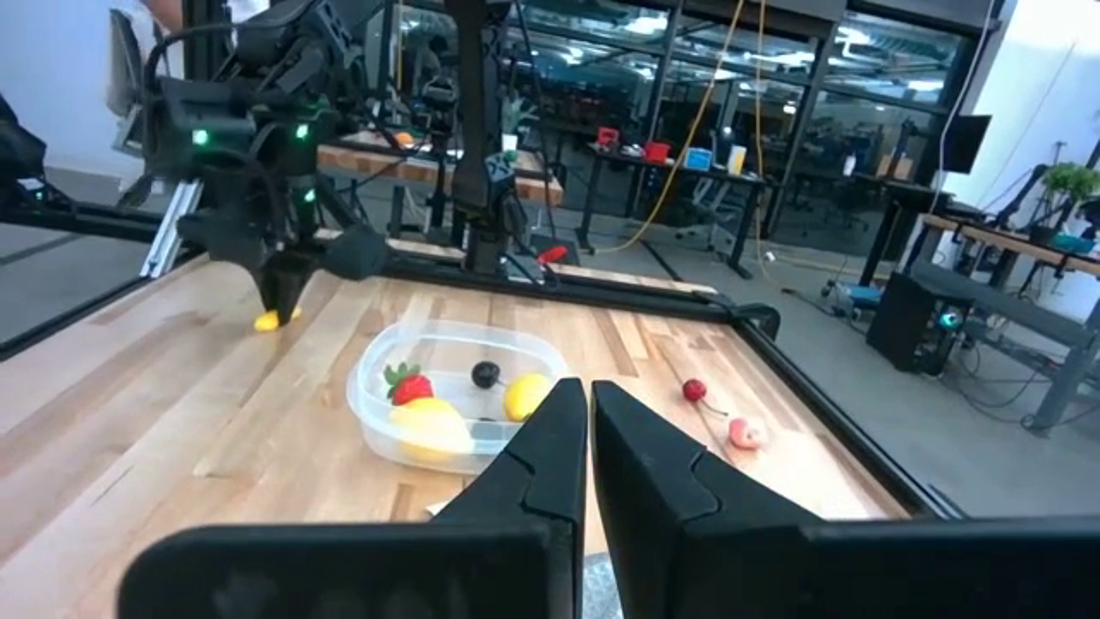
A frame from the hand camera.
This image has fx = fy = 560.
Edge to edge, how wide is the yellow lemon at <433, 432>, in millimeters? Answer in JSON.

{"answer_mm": 44}

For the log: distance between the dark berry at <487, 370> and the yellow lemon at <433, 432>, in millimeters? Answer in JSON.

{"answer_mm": 134}

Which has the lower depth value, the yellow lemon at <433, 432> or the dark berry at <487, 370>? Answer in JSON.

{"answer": "yellow lemon"}

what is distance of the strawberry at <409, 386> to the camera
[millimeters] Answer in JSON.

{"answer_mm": 429}

